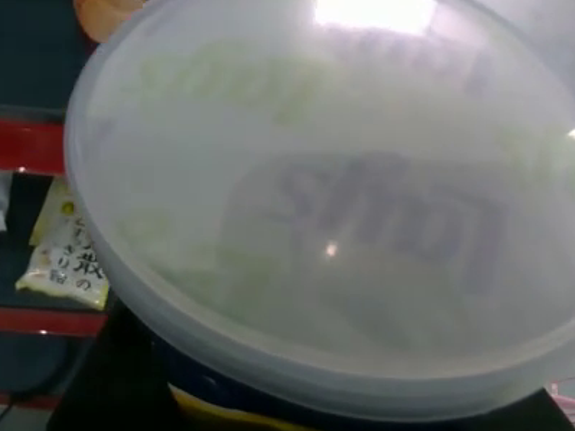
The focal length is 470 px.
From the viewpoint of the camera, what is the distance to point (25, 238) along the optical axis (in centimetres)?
68.8

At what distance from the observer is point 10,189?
2.367ft

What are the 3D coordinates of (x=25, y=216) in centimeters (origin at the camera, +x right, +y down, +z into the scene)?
(-41.5, 0.3, 70.4)

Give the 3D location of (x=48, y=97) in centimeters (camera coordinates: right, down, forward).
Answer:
(-17.0, -8.4, 31.9)

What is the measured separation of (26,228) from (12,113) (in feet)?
1.49

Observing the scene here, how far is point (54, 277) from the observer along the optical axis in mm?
650

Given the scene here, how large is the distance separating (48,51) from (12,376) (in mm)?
861

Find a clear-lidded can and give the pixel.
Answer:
[346, 179]

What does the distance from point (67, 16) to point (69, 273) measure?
40.2 cm

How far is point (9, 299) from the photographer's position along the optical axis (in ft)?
2.11

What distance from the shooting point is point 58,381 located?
95.8cm

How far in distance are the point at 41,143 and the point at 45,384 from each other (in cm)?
82.9

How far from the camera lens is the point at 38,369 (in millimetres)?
959

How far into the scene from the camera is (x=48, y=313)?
65.0 centimetres

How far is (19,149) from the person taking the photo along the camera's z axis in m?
0.32
